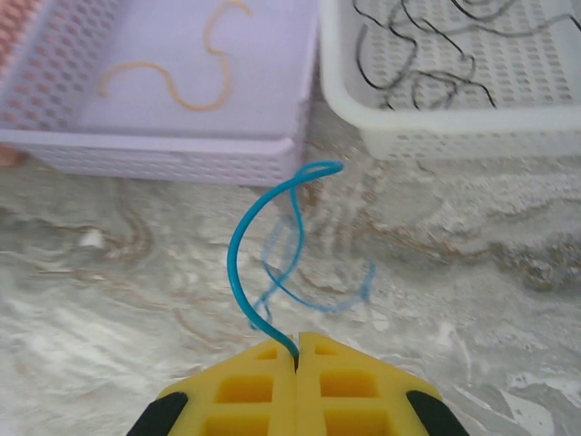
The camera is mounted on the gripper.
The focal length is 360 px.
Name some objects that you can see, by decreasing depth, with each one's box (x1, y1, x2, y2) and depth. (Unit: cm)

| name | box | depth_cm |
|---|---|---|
| white plastic basket | [0, 0, 319, 186] | 32.9 |
| white plastic basket | [321, 0, 581, 159] | 31.9 |

